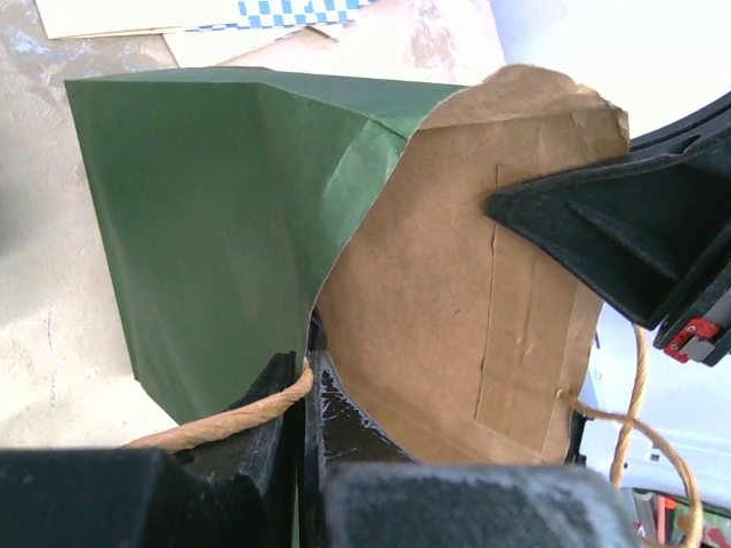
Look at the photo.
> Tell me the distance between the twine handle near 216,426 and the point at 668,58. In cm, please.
70.0
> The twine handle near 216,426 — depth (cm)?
8.2
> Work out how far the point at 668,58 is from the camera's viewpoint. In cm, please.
60.0
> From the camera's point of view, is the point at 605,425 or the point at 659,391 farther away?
point at 659,391
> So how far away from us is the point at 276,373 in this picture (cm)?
11.9
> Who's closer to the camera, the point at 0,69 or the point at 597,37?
point at 0,69
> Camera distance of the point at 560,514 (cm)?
3.2
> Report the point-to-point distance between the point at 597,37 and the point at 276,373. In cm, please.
68.8
